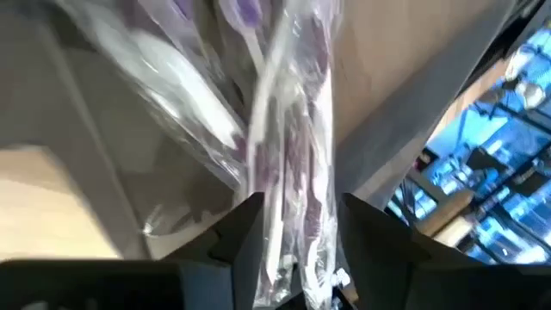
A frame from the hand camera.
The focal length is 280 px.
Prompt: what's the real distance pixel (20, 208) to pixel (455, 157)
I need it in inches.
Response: 160.9 in

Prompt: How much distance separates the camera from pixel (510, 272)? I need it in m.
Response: 0.036 m

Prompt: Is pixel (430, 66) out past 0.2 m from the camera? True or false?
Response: true

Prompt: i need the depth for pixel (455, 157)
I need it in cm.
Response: 346.2 cm

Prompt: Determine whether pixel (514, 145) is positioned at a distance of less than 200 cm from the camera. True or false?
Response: false

